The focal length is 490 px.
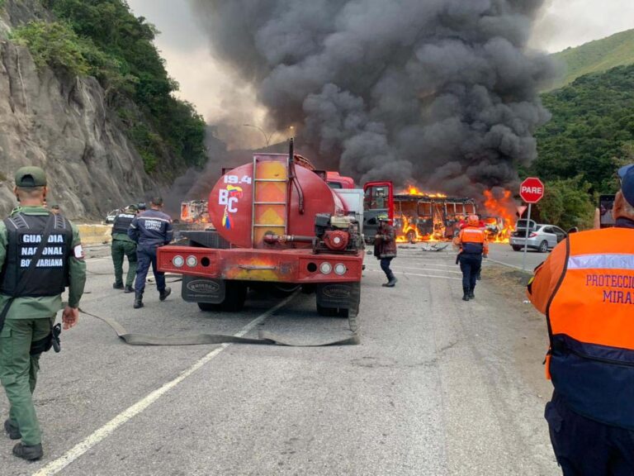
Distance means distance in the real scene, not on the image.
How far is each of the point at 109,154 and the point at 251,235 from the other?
2992 cm

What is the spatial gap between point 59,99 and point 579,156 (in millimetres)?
43027

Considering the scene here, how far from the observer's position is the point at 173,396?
12.5 feet

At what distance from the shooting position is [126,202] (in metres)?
33.2

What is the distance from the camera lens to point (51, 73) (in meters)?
26.8

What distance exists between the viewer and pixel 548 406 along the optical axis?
1.93 meters

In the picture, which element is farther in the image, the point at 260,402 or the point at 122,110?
the point at 122,110

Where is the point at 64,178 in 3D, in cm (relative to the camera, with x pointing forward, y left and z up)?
(2684, 1370, 325)

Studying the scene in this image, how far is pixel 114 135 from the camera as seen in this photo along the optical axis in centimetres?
3534

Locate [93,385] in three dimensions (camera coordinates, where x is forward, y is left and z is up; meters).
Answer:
(4.01, 1.81, -1.20)

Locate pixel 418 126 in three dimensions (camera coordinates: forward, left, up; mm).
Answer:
(38375, -7854, 8624)

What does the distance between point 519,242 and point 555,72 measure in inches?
792

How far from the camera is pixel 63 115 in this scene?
90.7 ft

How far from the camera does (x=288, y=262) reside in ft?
19.1

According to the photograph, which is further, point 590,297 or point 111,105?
point 111,105

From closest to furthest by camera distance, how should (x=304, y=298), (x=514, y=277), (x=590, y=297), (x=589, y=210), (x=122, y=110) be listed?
(x=590, y=297) < (x=304, y=298) < (x=514, y=277) < (x=589, y=210) < (x=122, y=110)

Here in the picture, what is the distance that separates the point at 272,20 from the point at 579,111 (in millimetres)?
40171

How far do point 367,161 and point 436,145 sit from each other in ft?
18.3

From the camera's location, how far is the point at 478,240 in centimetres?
887

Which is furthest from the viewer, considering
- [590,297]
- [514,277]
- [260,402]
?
[514,277]

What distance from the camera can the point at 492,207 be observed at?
112ft

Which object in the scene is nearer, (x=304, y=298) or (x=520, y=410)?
(x=520, y=410)

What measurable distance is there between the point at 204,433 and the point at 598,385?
241 centimetres
